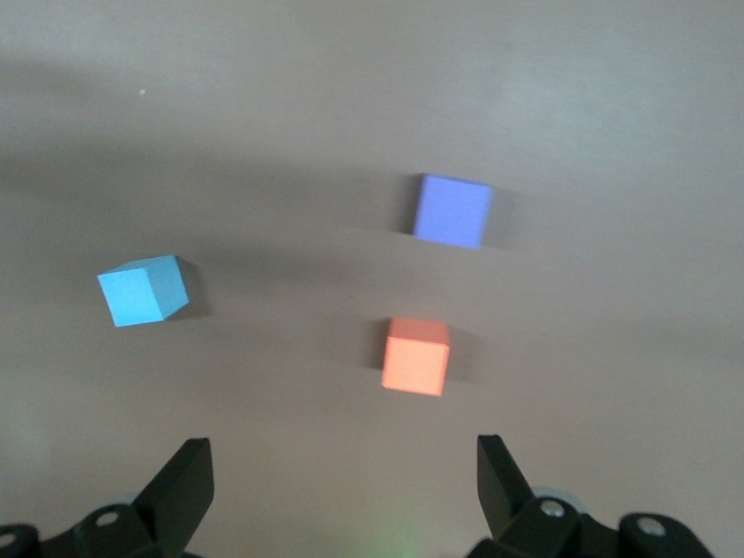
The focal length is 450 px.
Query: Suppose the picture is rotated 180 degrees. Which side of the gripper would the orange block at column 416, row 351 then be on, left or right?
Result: left
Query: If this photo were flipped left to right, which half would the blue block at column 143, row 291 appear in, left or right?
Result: right
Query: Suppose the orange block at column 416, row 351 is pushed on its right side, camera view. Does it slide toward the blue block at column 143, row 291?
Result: yes
